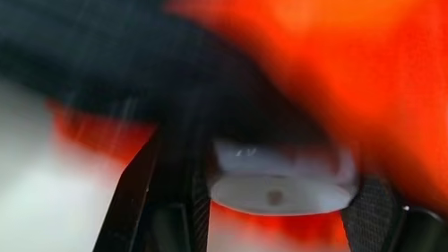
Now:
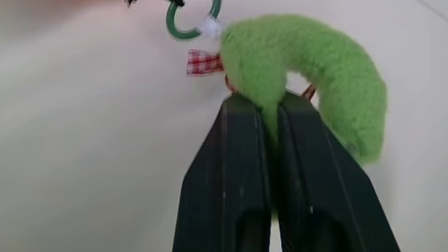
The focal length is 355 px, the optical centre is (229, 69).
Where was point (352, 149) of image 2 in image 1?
on the gripper
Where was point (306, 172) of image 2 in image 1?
on the gripper
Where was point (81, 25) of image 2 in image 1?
out of view
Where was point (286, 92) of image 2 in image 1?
on the gripper
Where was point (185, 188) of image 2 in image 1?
on the gripper
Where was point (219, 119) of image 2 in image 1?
on the gripper
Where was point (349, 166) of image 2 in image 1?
on the gripper
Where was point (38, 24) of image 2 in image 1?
out of view
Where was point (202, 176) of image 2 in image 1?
on the gripper
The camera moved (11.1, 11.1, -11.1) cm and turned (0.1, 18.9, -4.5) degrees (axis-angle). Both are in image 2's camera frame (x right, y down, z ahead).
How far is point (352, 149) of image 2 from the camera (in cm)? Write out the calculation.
Match in image 1: it moves with the camera, so can't triangulate
Depth ~ 9.0 cm
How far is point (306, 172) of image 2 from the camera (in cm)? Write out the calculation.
Match in image 1: it moves with the camera, so can't triangulate
Depth ~ 6.4 cm
